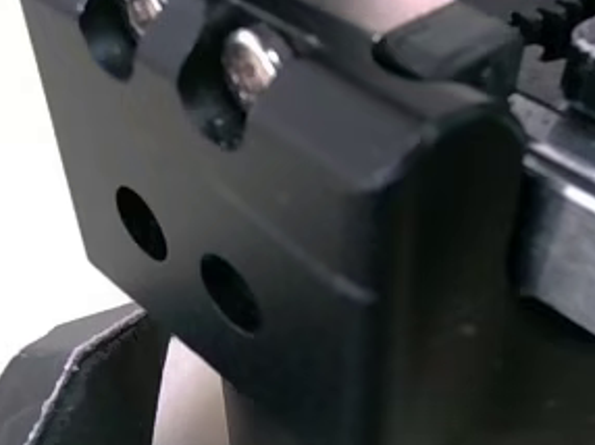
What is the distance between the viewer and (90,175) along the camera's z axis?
2.71 inches

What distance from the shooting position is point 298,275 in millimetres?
54

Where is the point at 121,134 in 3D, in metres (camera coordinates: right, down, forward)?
(-0.013, -0.007, 0.064)

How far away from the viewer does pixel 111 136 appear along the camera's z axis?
65 mm

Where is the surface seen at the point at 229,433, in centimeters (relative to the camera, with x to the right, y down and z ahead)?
(-0.8, 2.5, 9.9)

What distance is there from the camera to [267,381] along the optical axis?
61 mm

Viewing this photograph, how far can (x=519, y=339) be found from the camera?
0.191 ft

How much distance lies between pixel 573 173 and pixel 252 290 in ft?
0.075

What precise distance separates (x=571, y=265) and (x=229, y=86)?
26mm

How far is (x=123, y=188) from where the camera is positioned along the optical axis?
0.067 m

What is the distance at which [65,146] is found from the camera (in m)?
0.071

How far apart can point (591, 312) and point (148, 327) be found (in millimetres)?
49

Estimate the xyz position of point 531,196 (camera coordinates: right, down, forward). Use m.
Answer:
(0.015, -0.002, 0.053)

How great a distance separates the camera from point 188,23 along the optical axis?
5.7 centimetres

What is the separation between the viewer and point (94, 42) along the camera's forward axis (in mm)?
63
